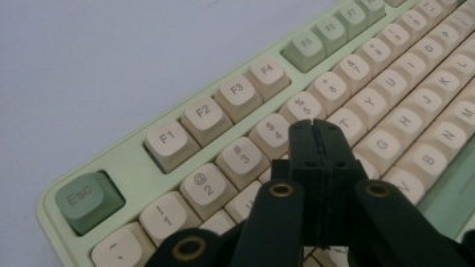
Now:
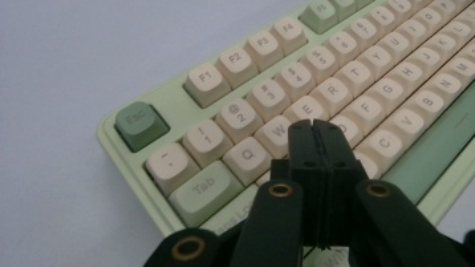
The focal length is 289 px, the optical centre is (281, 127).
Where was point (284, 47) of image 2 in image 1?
[263, 92]
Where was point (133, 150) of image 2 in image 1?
[79, 233]
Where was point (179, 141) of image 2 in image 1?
[135, 220]
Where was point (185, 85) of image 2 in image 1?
[144, 144]
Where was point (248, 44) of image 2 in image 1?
[219, 93]
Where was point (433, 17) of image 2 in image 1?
[433, 50]
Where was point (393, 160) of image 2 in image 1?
hidden
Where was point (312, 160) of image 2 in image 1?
on the gripper
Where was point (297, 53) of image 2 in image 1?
[278, 98]
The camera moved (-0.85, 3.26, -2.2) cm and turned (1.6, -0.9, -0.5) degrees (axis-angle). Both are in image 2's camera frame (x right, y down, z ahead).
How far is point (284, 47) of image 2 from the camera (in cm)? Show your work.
In image 1: (263, 92)
Lens distortion: small
Corrected for the turn = (263, 92) rotated by (-1.6, 0.9, 0.5) degrees = (268, 100)
Parallax in y = 100 − 47 = 53 px
Pixels from centre = 100 − 127 = -27 px
Depth = (focal length × move down − pixels from centre × move ahead) ÷ parallax = (289 × 3.26 − (-27) × (-2.2)) ÷ 53 = (942.14 − 59.4) ÷ 53 = 882.74 ÷ 53 = 16.7 cm
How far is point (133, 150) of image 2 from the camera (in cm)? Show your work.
In image 1: (79, 233)
Lens distortion: small
Corrected for the turn = (79, 233) rotated by (-1.6, 0.9, 0.5) degrees = (83, 239)
Parallax in y = 239 − 150 = 89 px
Pixels from centre = 239 − 127 = 112 px
Depth = (focal length × move down − pixels from centre × move ahead) ÷ parallax = (289 × 3.26 − 112 × (-2.2)) ÷ 89 = (942.14 − (-246.4)) ÷ 89 = 1188.54 ÷ 89 = 13.4 cm
